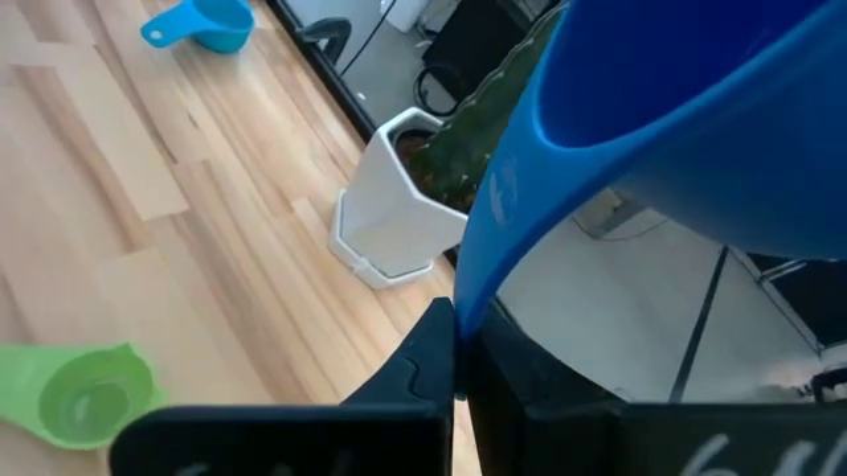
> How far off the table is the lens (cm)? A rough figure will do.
~36 centimeters.
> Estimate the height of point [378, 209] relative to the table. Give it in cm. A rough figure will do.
~9 centimeters.
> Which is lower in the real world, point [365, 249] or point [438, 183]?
Point [365, 249].
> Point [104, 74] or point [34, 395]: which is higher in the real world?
Point [34, 395].
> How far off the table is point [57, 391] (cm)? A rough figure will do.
~2 centimeters.
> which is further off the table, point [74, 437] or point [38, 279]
Point [74, 437].
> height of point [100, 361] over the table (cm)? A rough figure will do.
~2 centimeters.
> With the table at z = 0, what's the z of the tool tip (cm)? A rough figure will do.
~28 centimeters.
